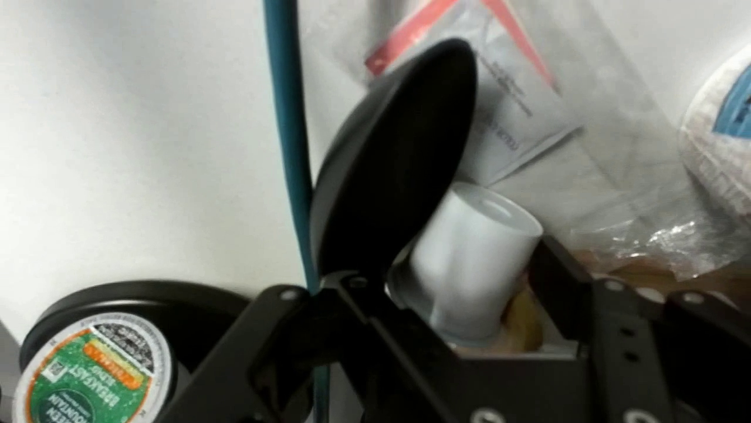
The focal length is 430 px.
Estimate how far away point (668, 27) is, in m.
0.14
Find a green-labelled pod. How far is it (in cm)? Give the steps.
Position in the image: (88, 382)
Opposite edges: (26, 367), (176, 367)
Size in pixels = 176 - 26 = 150 px
Physical size ≈ 5.2 cm
Depth = focal length · physical size / size in pixels = 430 · 5.2 / 150 = 14.9 cm
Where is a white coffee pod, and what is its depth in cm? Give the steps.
Position in the image: (478, 259)
Opposite edges: (423, 230), (512, 295)
Size in pixels = √((512 - 423)² + (295 - 230)²) = 110 px
Physical size ≈ 4.1 cm
Depth = focal length · physical size / size in pixels = 430 · 4.1 / 110 = 16.0 cm
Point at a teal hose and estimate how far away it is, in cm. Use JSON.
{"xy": [287, 118], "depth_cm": 13.6}
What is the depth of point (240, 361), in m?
0.09
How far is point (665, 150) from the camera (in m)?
0.17
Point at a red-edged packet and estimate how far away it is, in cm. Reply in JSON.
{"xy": [504, 111], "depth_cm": 15.2}
